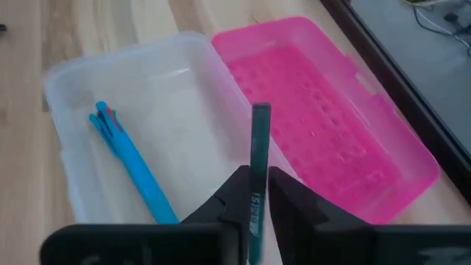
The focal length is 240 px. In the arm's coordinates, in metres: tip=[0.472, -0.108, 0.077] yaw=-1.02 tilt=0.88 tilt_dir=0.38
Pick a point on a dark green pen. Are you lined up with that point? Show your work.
Dark green pen: at (257, 177)
Where the gripper would land if lowered straight down: (259, 174)
Error right in the image ≈ -0.003 m
Error up in the image ≈ -0.004 m
Image right, in the arm's axes = (cos(yaw), sin(yaw)) = (cos(-1.02), sin(-1.02)) = (0.523, -0.852)
Image up, in the arm's axes = (-sin(yaw), cos(yaw)) = (0.852, 0.523)
Move = error right * image right + error up * image up = -0.003 * (0.523, -0.852) + (-0.004) * (0.852, 0.523) = (-0.005, 0.000) m
New position = tip + move = (0.472, -0.108) + (-0.005, 0.000) = (0.467, -0.108) m
Distance to move = sqrt((-0.005)^2 + 0.000^2) = 0.005 m
Lined up (within 0.02 m)? 0.005 < 0.02, so yes
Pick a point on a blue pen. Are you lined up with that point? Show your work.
Blue pen: at (130, 163)
Where the gripper would land if lowered straight down: (259, 174)
Error right in the image ≈ -0.074 m
Error up in the image ≈ 0.029 m
Image right, in the arm's axes = (cos(yaw), sin(yaw)) = (cos(-1.02), sin(-1.02)) = (0.523, -0.852)
Image up, in the arm's axes = (-sin(yaw), cos(yaw)) = (0.852, 0.523)
Move = error right * image right + error up * image up = -0.074 * (0.523, -0.852) + 0.029 * (0.852, 0.523) = (-0.014, 0.078) m
New position = tip + move = (0.472, -0.108) + (-0.014, 0.078) = (0.458, -0.030) m
Distance to move = sqrt((-0.014)^2 + 0.078^2) = 0.079 m
Lined up (within 0.02 m)? 0.079 >= 0.02, so no
